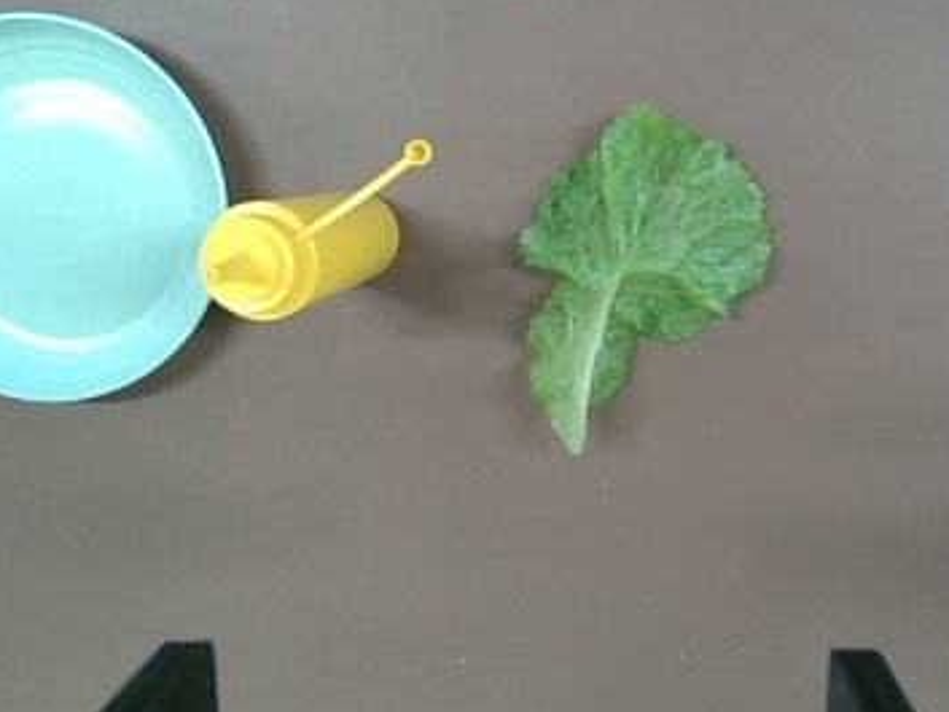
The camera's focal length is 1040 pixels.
* **lens-to-leaf at (651,235) distance:** 526 mm
* **sideways move to the leaf at (651,235):** right by 40 mm
